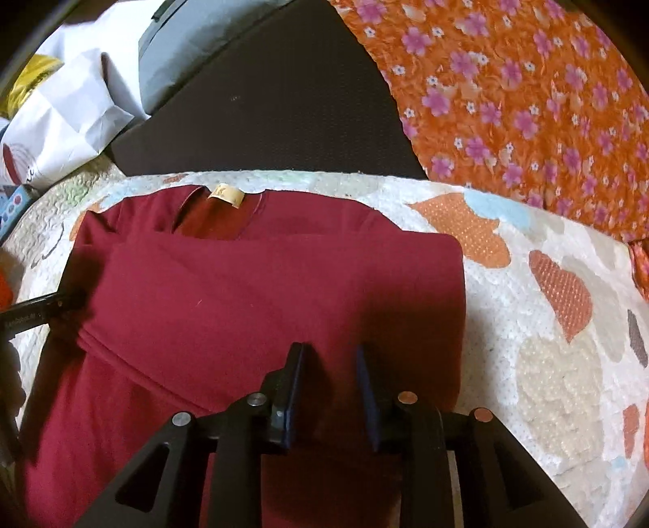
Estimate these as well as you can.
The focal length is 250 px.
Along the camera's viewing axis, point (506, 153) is 0.208 meters out.
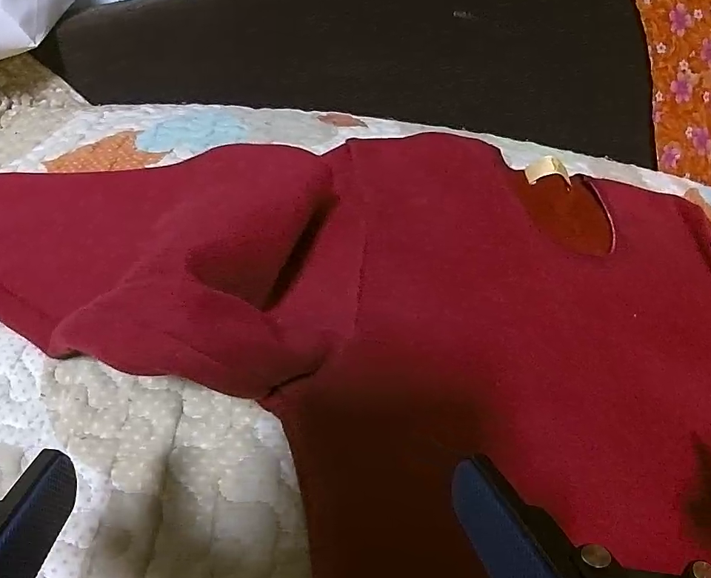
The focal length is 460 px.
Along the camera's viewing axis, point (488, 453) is 0.162 meters out.
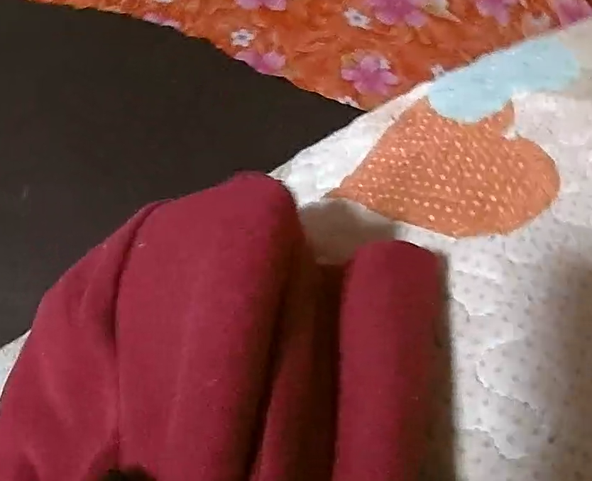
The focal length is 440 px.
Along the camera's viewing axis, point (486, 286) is 0.134 meters out.
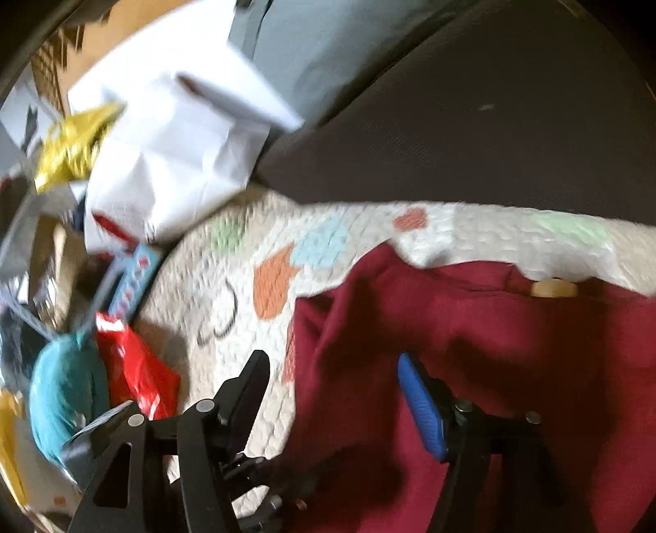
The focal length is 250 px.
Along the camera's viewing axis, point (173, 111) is 0.310 meters out.
